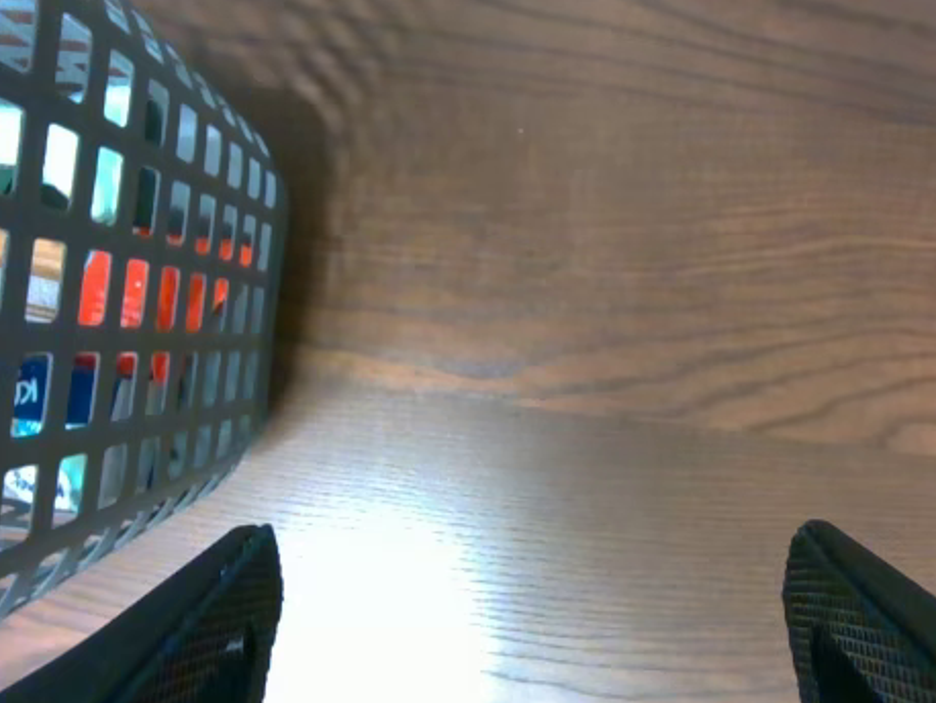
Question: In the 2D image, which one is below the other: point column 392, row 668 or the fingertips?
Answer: Point column 392, row 668

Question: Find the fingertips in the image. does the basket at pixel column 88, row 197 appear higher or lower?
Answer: Higher

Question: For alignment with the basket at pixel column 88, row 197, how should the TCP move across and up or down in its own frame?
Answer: Left: 14.8 centimetres, up: 2.4 centimetres

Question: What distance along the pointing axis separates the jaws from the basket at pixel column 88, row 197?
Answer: Approx. 14.1 centimetres

